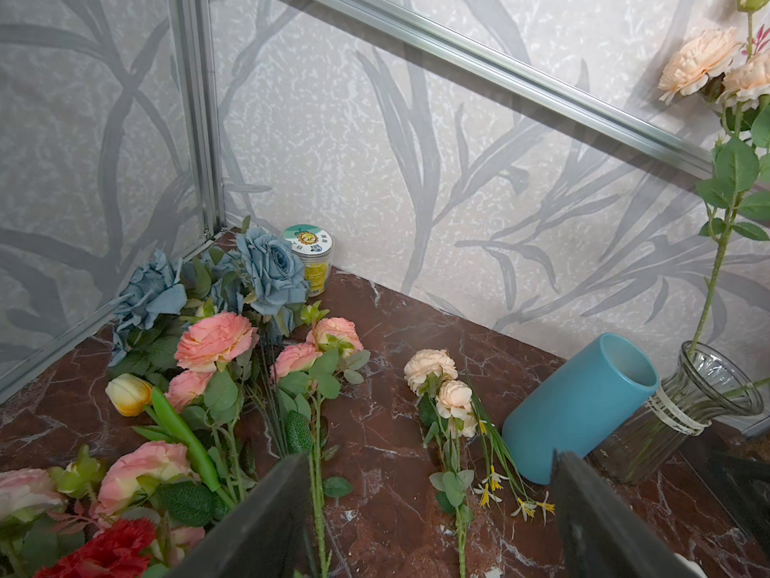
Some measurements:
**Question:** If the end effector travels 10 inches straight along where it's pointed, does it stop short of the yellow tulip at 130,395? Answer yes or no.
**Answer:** No.

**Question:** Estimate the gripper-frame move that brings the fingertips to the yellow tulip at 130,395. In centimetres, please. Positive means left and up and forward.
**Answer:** (30.8, -15.5, 18.8)

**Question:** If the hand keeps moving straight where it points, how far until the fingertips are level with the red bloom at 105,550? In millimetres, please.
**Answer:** 57

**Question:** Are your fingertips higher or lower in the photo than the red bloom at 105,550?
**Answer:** Higher.

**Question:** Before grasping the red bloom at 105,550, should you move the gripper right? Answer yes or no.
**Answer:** No.

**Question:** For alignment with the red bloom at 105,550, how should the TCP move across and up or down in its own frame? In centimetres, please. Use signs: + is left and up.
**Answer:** (21.9, -15.9)

